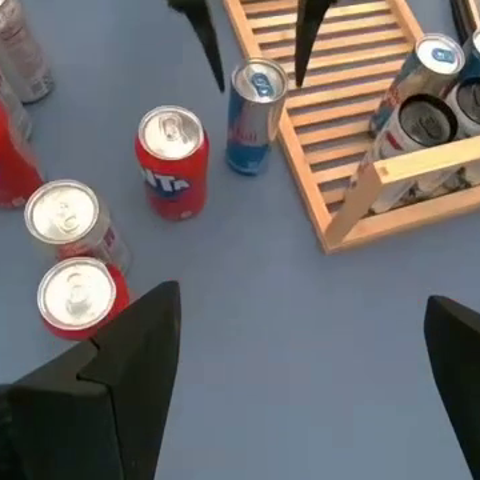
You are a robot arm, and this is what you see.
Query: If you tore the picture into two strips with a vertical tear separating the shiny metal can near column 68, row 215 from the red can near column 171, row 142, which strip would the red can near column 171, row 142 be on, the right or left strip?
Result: Right
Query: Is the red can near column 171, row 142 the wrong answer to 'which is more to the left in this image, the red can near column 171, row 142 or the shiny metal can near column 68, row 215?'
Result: Yes
